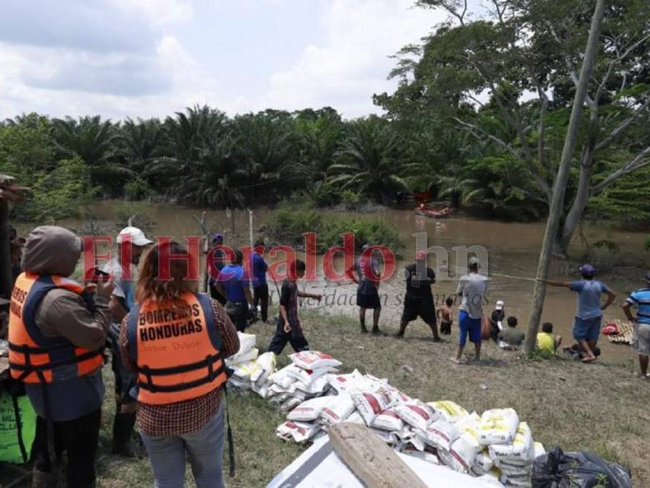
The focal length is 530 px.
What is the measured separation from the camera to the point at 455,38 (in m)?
9.98

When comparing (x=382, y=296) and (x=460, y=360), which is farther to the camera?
(x=382, y=296)

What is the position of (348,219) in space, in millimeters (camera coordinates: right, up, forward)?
(902, 956, 20536)

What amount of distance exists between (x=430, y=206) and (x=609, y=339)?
64.9 ft

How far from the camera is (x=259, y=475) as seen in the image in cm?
372

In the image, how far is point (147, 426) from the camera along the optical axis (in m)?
2.35

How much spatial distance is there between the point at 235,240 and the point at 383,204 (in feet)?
42.4

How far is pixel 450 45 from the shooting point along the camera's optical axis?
10115 mm

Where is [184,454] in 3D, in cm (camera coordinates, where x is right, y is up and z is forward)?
(-68, -102, 255)

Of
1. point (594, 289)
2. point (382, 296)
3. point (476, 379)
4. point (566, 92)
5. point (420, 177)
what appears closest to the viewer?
point (476, 379)

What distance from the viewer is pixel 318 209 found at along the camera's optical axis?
1120 inches

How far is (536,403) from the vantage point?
18.5 feet

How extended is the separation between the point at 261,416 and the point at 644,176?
61.7ft

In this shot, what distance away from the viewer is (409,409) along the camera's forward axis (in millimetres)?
4221

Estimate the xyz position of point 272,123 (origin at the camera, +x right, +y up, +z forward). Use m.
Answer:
(-3.11, 7.08, 31.14)

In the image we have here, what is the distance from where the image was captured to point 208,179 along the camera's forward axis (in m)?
28.8

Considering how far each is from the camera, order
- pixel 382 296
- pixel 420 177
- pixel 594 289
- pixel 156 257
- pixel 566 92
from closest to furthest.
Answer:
pixel 156 257, pixel 594 289, pixel 382 296, pixel 566 92, pixel 420 177

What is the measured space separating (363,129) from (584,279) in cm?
2304

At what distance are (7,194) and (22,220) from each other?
17878 millimetres

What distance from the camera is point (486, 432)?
4.00 meters

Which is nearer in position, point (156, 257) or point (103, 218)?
point (156, 257)

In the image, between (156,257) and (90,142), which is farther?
(90,142)

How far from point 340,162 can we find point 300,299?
2007 cm
